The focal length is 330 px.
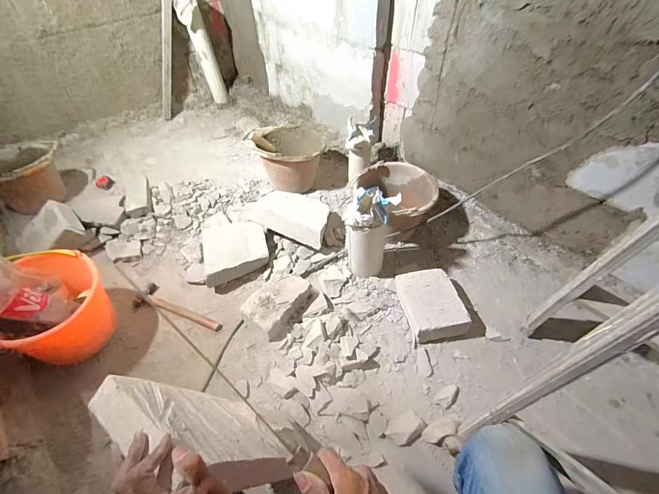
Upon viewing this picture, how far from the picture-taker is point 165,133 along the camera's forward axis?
183.6 cm

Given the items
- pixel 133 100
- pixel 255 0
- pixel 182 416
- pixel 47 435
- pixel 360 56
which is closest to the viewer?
pixel 182 416

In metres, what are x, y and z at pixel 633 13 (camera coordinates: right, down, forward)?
(0.650, -0.501, 0.700)

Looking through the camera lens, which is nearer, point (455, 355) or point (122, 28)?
point (455, 355)

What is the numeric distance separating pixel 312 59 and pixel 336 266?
952 millimetres

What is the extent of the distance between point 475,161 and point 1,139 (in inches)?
80.83

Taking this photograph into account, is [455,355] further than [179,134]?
No

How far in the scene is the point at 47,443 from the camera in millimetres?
774

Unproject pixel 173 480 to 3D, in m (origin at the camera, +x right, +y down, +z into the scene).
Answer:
(-0.173, 0.260, 0.363)

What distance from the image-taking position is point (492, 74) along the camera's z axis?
985 mm

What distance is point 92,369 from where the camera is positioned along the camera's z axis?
0.933 meters

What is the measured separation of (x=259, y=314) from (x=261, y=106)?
1.347 m

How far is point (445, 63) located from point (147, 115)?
1585 mm

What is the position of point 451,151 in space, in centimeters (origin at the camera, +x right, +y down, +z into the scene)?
(46.2, -36.4, 123.9)

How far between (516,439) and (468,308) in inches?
19.83

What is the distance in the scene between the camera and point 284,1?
138.0 centimetres

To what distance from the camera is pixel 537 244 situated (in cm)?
112.3

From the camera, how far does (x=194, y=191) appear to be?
133.4 cm

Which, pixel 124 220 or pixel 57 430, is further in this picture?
pixel 124 220

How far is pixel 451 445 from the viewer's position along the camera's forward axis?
2.382ft

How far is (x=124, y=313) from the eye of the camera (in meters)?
1.056

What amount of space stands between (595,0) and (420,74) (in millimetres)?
514

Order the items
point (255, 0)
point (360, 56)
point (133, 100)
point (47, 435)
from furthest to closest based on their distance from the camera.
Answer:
point (133, 100), point (255, 0), point (360, 56), point (47, 435)
